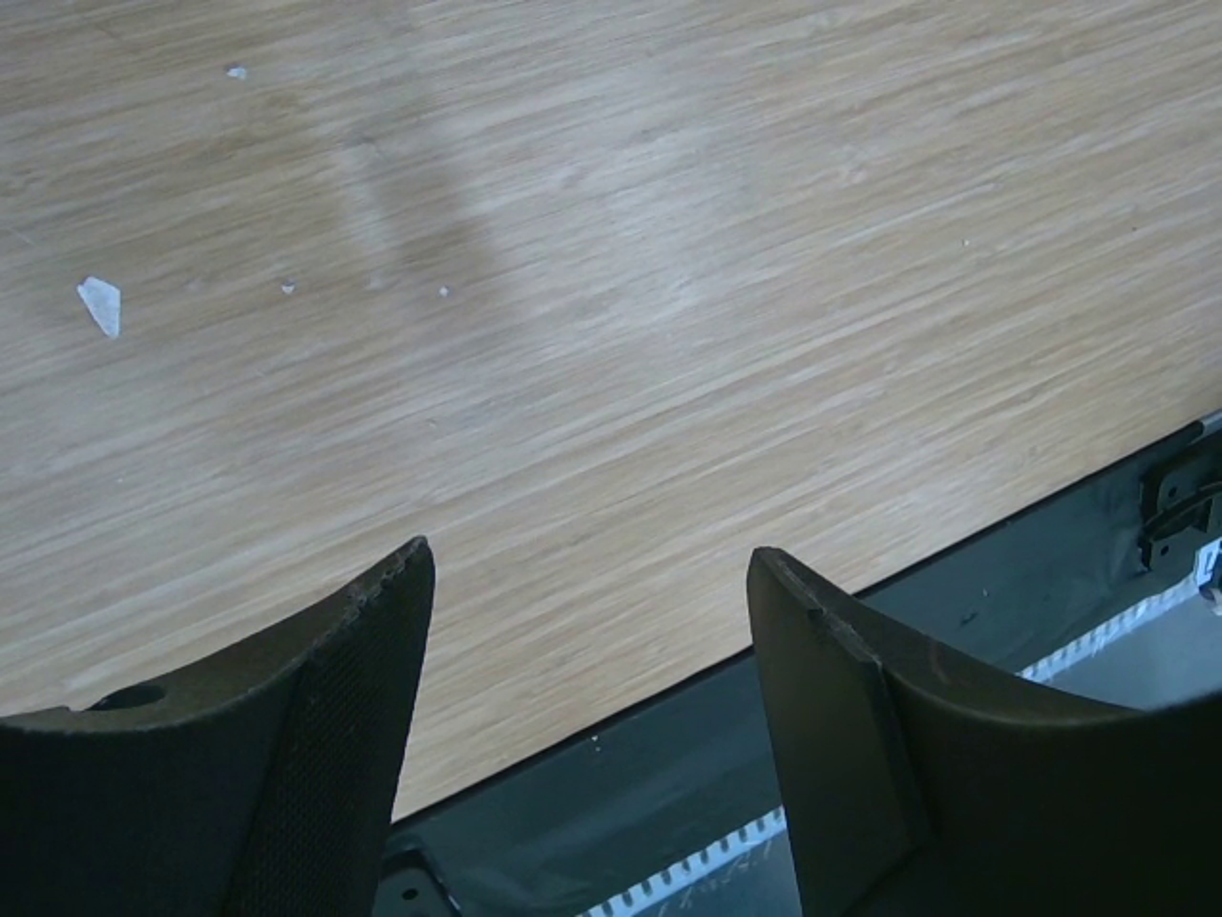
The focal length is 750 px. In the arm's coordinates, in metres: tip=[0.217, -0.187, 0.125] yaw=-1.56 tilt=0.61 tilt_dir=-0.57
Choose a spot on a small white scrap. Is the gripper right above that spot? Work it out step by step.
Small white scrap: pixel (98, 302)
Where the gripper would land: (474, 399)
Error right in the picture: about -0.100 m
Error up in the picture: about 0.038 m
Picture right, in the arm's axes = (cos(yaw), sin(yaw)) = (cos(-1.56), sin(-1.56)) = (0.011, -1.000)
Picture up, in the arm's axes = (-sin(yaw), cos(yaw)) = (1.000, 0.011)
Move = error right * picture right + error up * picture up = -0.100 * (0.011, -1.000) + 0.038 * (1.000, 0.011) = (0.037, 0.100) m
New position = tip + move = (0.217, -0.187) + (0.037, 0.100) = (0.254, -0.087) m
Distance to move = sqrt(0.037^2 + 0.100^2) = 0.107 m
Lined up (within 0.02 m)? 0.107 >= 0.02, so no
